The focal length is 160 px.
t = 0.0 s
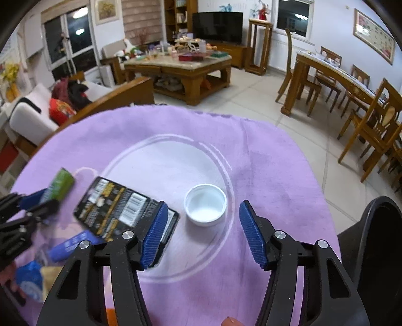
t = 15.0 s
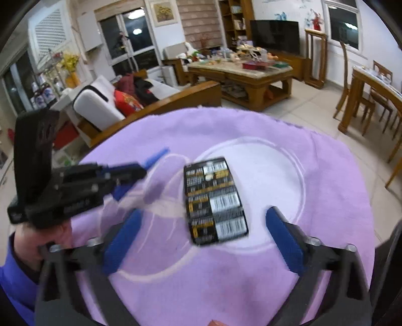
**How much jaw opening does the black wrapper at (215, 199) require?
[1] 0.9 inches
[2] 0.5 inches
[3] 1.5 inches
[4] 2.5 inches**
[4] 2.5 inches

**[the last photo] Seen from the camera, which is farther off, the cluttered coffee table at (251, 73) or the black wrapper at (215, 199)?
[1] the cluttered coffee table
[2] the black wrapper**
[1] the cluttered coffee table

